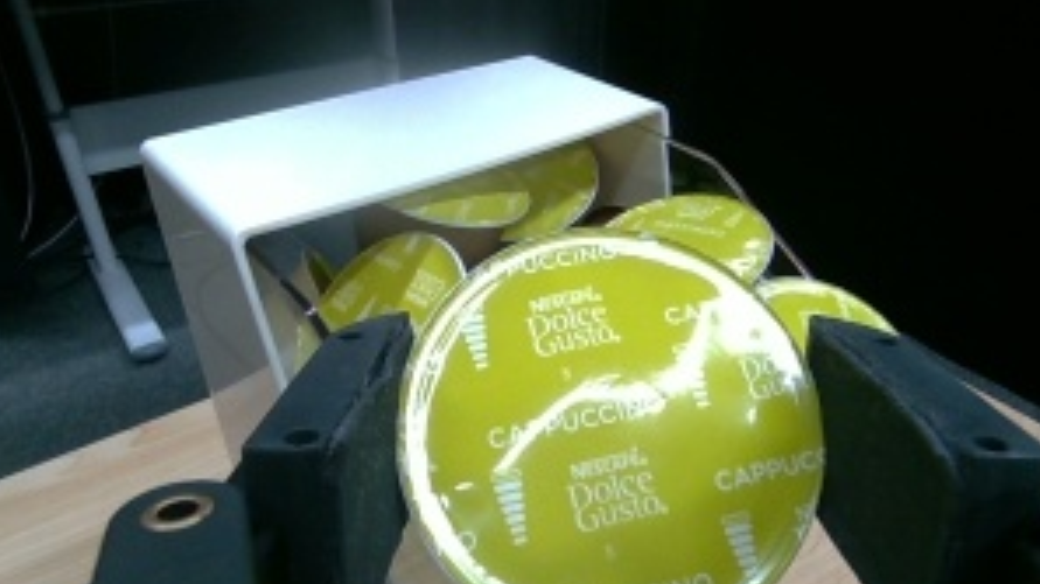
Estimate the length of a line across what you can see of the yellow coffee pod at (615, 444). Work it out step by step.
Physical size ~ 4.5 cm
Edge pixels: (400, 444), (821, 444)
Apparent size = 821 - 400 = 421 px
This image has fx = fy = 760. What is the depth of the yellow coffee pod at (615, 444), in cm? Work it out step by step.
Distance from the camera = focal length * physical size / apparent size = 760 * 4.5 / 421 = 8.1 cm
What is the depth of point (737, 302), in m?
0.086
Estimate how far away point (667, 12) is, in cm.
164.4
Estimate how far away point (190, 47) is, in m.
1.703
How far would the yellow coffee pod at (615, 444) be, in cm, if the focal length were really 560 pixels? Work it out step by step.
Distance from the camera = focal length * physical size / apparent size = 560 * 4.5 / 421 = 6.0 cm
